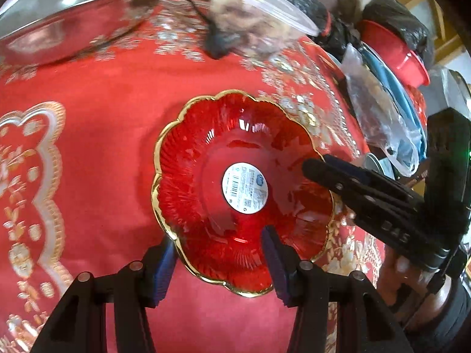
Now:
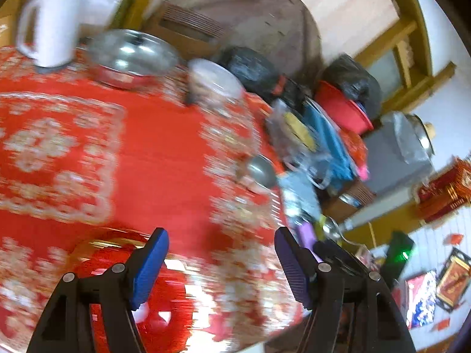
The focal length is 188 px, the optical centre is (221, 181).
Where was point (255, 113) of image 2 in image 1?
[317, 61]
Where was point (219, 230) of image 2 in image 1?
hidden
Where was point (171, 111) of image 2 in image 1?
[183, 75]
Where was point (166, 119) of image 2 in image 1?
[174, 99]
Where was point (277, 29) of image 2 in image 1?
out of view
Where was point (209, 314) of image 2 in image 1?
out of view
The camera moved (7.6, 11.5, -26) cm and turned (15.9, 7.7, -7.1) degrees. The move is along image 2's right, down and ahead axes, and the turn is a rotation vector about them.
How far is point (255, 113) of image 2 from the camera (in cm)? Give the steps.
Match in image 1: (317, 61)
Lens distortion: too large to triangulate
Depth ≈ 69.0 cm
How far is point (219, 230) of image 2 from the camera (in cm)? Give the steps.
Match in image 1: hidden, so can't triangulate
Depth ≈ 37.4 cm
